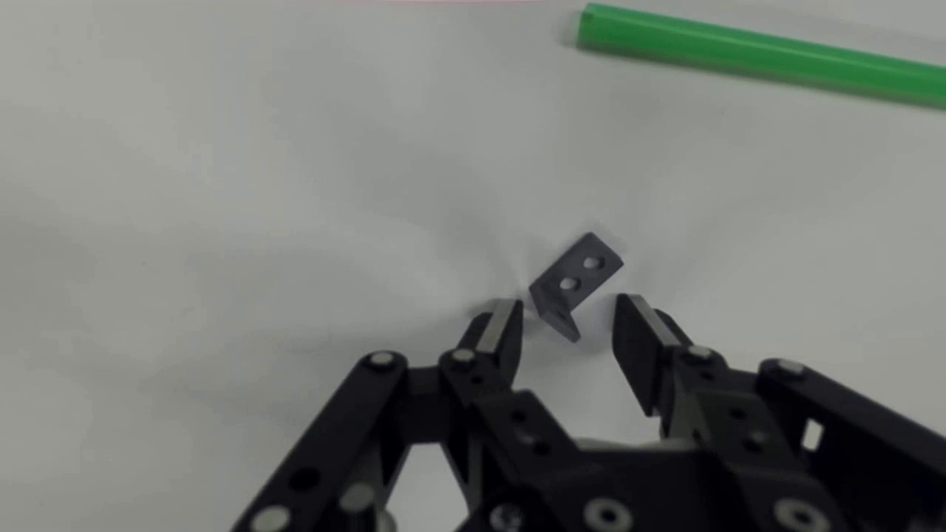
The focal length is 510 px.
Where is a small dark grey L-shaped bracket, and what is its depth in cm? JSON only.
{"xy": [584, 274], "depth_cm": 15.7}
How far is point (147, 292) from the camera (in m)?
0.147
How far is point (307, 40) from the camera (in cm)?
12.2
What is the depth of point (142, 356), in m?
0.156
